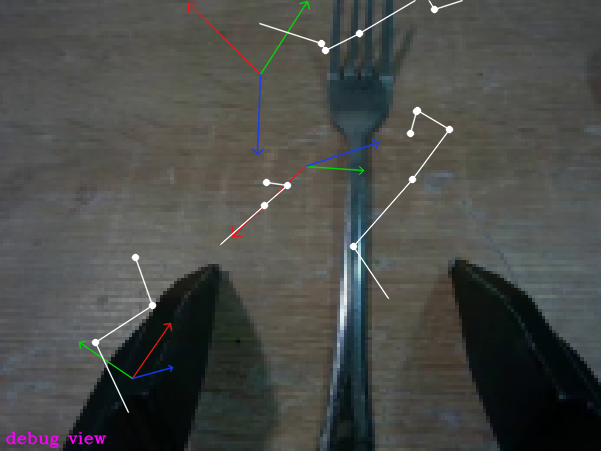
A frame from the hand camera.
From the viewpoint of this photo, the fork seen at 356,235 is 4.8 inches away.
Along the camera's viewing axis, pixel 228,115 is 5.7 inches out.
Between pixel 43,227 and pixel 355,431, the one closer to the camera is pixel 355,431.
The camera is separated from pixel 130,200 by 5.2 inches.
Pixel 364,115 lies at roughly 5.5 inches from the camera.
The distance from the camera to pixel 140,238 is 4.9 inches.
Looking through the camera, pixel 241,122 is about 5.6 inches away.
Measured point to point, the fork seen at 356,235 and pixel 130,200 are 3.1 inches apart.
